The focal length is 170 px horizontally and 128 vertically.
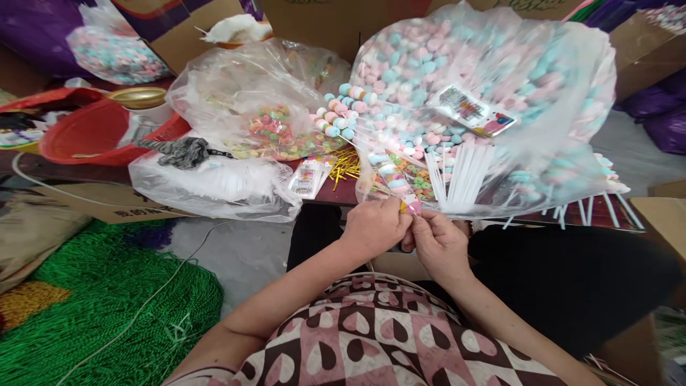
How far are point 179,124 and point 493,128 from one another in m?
0.662

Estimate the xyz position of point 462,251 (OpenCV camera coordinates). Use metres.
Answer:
(0.146, 0.094, 0.201)

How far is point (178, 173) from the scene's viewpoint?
1.062ft

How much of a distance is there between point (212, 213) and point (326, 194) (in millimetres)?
214

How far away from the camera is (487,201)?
30.7cm

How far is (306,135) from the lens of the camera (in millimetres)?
371

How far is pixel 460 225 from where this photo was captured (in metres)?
0.627

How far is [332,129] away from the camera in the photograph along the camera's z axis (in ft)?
1.147

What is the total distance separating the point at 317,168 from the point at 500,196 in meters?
0.359

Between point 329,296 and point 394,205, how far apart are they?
207 millimetres

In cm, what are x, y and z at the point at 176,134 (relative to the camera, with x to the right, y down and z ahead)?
(-38.9, -18.2, 39.6)

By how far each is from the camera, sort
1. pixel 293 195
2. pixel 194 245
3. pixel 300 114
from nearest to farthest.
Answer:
pixel 293 195, pixel 300 114, pixel 194 245

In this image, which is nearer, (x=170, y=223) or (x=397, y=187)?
(x=397, y=187)

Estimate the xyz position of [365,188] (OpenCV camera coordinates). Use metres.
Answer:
(0.046, -0.011, 0.312)

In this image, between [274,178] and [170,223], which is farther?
[170,223]

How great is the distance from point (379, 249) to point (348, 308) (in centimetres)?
9.0

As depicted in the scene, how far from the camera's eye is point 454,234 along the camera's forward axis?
20.4 centimetres

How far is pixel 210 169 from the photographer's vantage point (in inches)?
14.21

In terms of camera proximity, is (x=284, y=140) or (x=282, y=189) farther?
(x=284, y=140)

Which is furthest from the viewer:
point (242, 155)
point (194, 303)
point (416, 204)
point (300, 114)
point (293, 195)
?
point (194, 303)

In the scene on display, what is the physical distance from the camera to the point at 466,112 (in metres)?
0.317

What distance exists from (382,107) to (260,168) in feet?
1.010

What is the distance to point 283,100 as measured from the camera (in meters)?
0.321
